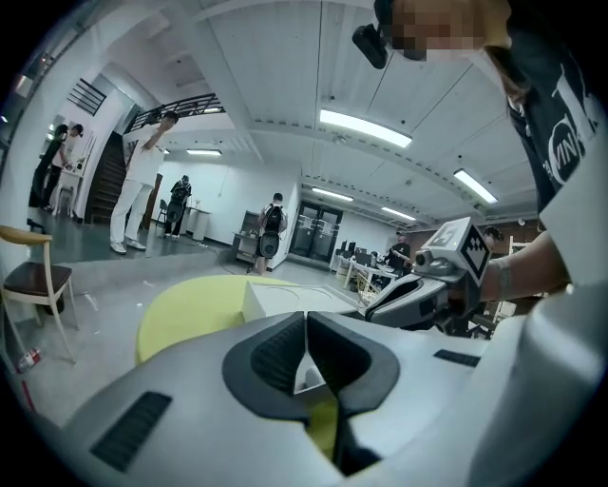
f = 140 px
> camera to the spot at pixel 228,179 distance pls
I need it in m.
3.42 m
> Estimate depth: the spot at pixel 199,128. I need it in m.
2.19 m
> What is the distance between the camera and the spot at pixel 343,161 (m)?
2.91 m
> What is the depth value of the spot at pixel 209,187 (m)?
3.40 m
> I'd like the distance from the camera to the spot at pixel 419,204. I need it in m.
3.62 m
> What is the depth value of the spot at pixel 257,163 (m)?
3.45 m
> Check whether the distance from the camera to the spot at pixel 233,181 is below 2 m. Return a boolean.
false
